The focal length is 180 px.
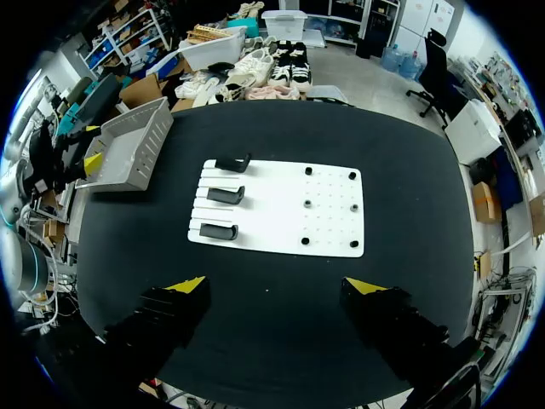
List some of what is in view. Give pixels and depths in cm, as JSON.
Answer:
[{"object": "box", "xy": [129, 145], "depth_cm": 38.4}, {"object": "board", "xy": [332, 217], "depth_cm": 28.2}, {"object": "stands", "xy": [226, 194], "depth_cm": 27.5}]

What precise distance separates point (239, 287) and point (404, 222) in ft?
1.055

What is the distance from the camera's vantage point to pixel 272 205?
0.293 metres

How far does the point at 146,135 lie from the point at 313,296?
45.9 centimetres

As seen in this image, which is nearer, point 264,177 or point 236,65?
point 264,177

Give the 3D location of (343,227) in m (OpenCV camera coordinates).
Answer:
(0.109, 0.023, 0.277)

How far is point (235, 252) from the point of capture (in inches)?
11.22

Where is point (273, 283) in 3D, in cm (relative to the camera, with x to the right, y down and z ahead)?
(-0.4, 11.0, 26.9)

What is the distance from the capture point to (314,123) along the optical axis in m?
0.349

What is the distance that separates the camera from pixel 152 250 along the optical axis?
0.293 metres

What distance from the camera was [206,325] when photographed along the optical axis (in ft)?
0.829

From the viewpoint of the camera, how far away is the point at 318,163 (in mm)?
320

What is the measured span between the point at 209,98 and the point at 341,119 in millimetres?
657

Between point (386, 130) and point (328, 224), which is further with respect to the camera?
point (386, 130)

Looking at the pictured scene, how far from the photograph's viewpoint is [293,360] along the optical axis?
0.230 metres

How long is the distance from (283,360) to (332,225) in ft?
0.818

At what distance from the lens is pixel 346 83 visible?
145.9 centimetres

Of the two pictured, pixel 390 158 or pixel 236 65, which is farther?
pixel 236 65
